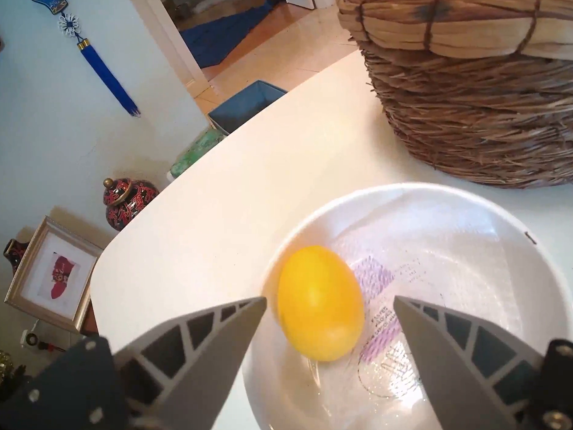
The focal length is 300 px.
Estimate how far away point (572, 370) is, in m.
0.06
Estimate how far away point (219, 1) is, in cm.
406.0
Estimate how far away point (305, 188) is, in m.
0.25
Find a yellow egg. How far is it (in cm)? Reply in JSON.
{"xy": [319, 304], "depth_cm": 12.8}
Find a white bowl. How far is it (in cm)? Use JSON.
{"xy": [546, 284], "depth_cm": 11.7}
